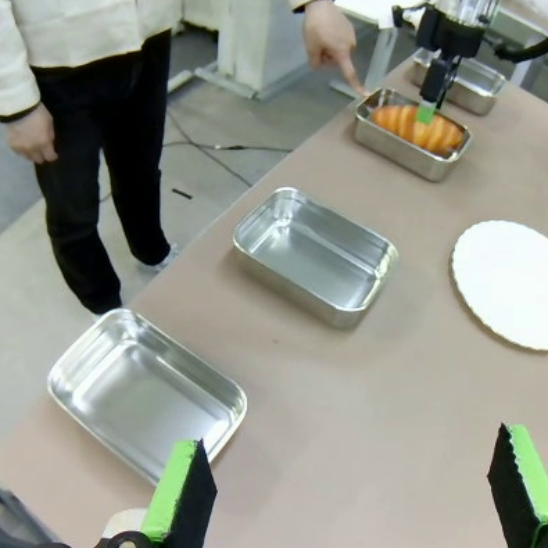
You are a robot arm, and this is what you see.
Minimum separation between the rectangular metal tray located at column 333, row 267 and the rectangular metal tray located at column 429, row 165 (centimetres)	19
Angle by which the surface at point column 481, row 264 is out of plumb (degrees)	83
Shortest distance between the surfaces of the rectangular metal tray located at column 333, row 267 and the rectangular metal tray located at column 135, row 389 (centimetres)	13
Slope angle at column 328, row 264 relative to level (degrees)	5
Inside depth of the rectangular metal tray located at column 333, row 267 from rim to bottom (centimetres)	5
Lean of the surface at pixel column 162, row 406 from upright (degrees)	90
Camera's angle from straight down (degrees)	36
